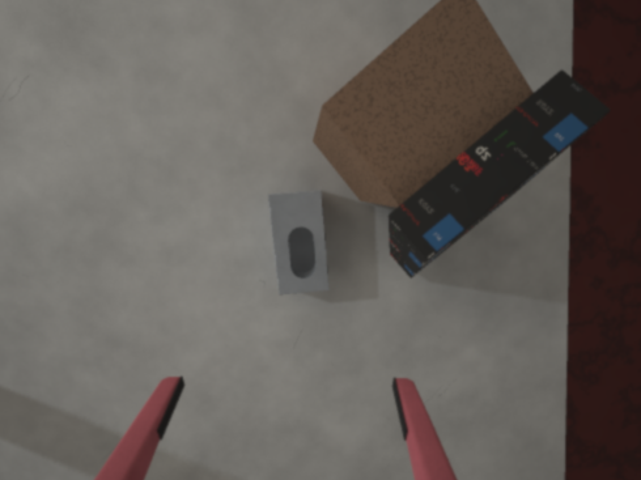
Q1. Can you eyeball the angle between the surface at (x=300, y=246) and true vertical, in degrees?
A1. 90

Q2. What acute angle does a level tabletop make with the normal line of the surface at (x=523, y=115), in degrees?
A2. 66

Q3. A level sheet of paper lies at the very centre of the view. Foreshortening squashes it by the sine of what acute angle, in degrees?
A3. 81

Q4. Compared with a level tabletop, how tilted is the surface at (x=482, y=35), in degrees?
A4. 0

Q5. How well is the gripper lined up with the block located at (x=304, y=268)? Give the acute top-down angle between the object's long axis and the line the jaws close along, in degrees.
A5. 85

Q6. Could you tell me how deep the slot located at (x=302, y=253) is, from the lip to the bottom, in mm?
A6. 19

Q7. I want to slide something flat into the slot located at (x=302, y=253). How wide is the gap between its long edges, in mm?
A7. 19

